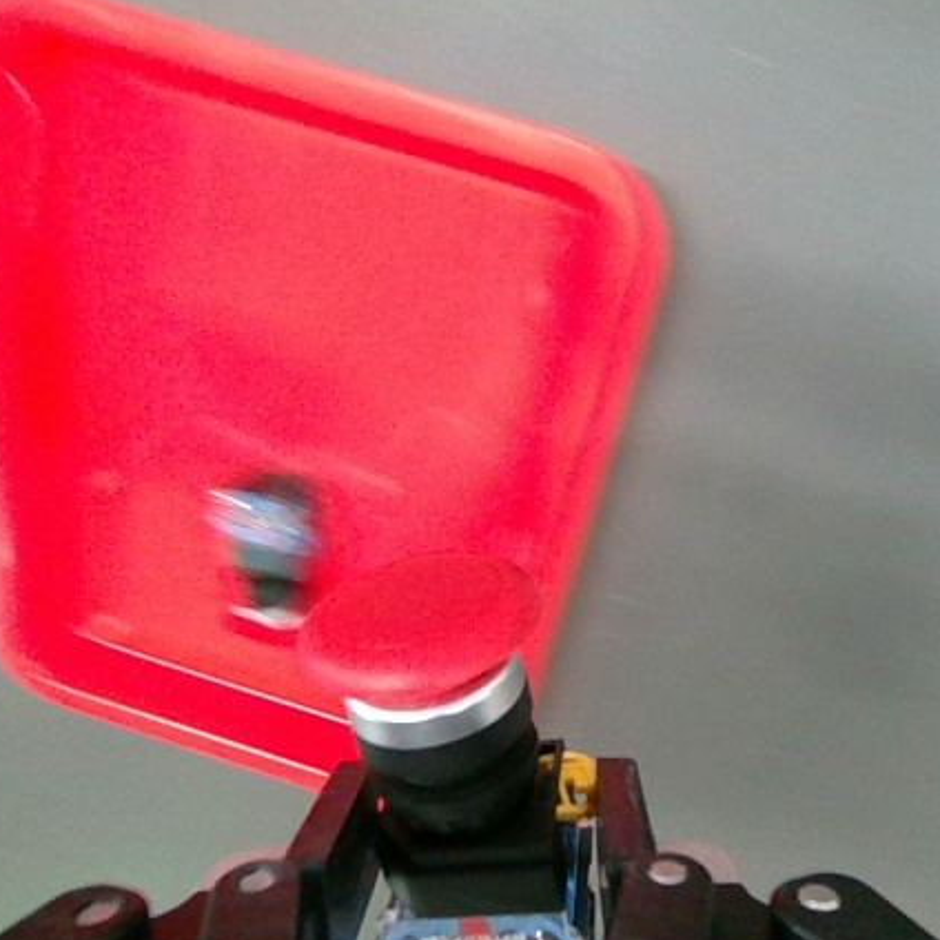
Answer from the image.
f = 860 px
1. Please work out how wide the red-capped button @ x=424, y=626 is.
Something like 3.8 cm.
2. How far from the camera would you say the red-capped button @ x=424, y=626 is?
I'd say 12.9 cm.
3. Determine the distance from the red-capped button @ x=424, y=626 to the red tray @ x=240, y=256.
approx 27.4 cm
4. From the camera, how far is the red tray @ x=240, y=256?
Looks like 35.0 cm.
